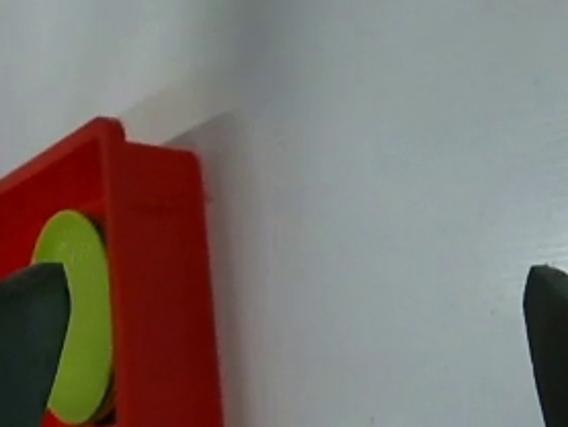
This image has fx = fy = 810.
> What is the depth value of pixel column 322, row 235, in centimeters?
Roughly 46 centimeters from the viewpoint.
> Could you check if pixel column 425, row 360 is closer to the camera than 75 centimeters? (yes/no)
yes
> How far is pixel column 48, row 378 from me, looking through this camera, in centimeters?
14 centimeters.
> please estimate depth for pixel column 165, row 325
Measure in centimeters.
Close to 51 centimeters.
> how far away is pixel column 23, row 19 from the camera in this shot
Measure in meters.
Estimated at 0.84 meters.
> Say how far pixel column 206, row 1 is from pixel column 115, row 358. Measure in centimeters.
It's about 25 centimeters.
